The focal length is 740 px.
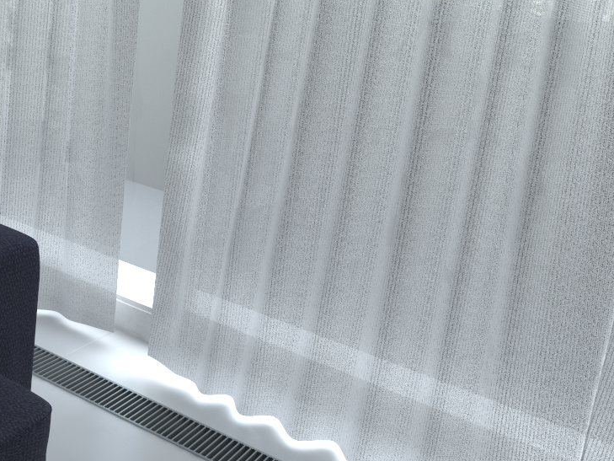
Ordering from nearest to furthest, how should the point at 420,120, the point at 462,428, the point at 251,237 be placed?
the point at 420,120, the point at 462,428, the point at 251,237

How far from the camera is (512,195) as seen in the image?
1576 millimetres

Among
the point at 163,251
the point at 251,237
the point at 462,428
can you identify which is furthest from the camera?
the point at 163,251

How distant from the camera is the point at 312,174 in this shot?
175 cm

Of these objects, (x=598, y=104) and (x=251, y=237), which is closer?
(x=598, y=104)

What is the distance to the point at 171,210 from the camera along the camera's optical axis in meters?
1.98

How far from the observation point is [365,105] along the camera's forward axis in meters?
1.64

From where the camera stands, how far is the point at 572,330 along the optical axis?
5.16ft

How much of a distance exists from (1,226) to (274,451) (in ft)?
2.75

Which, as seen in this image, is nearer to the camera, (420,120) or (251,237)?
(420,120)

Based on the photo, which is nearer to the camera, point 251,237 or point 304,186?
point 304,186

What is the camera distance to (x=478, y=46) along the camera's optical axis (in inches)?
60.9

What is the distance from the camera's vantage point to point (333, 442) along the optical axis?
1.96 metres

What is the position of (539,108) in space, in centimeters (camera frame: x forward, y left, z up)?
(145, -46, 24)

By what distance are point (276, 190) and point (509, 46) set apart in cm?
67

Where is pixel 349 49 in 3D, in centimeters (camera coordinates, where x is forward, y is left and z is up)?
(166, -10, 41)

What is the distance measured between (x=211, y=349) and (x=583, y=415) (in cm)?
90

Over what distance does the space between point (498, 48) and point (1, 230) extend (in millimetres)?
1115

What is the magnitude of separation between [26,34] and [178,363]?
1050 mm

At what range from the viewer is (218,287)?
6.49 ft

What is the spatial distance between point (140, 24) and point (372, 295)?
1018 millimetres

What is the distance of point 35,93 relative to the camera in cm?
220

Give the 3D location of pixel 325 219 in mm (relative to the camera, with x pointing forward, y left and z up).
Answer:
(1789, -44, 27)
